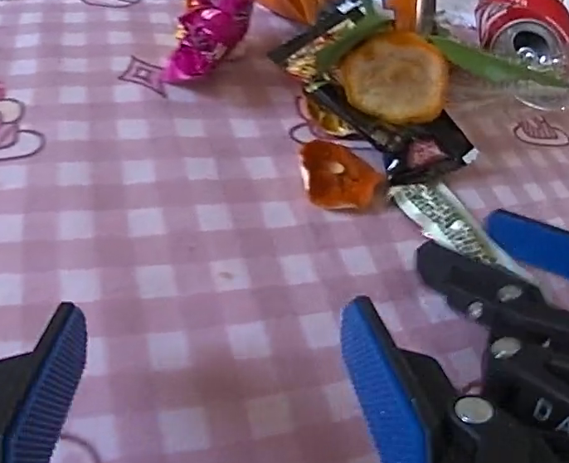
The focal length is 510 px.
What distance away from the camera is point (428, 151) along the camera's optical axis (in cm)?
21.8

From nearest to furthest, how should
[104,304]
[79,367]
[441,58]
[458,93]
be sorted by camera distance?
1. [79,367]
2. [104,304]
3. [441,58]
4. [458,93]

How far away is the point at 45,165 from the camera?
0.173m

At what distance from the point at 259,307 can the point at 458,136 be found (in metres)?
0.128

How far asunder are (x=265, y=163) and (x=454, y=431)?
0.143 m

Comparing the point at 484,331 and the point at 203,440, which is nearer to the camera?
the point at 203,440

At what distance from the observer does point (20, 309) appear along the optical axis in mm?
136

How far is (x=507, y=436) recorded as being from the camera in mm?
75

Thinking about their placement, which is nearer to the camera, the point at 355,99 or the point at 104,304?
the point at 104,304

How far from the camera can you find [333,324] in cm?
16.4

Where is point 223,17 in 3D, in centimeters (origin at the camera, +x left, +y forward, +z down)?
(2.6, 21.6, -9.6)

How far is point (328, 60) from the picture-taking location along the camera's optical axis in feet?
0.655

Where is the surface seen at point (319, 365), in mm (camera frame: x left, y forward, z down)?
(-11, 153, 41)

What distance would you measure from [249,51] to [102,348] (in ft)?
0.594

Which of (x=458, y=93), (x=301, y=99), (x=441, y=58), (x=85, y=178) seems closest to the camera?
(x=85, y=178)

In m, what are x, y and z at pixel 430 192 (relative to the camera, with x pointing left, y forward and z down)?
(-0.063, 0.214, -0.016)

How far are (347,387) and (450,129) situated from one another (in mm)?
132

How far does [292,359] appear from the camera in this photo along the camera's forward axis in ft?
0.499

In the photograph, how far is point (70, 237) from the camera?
0.157 m

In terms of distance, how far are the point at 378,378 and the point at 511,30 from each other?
27.4 cm

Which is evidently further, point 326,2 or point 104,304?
point 326,2

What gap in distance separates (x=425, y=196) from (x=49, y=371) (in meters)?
0.165

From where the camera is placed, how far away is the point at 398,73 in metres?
0.205
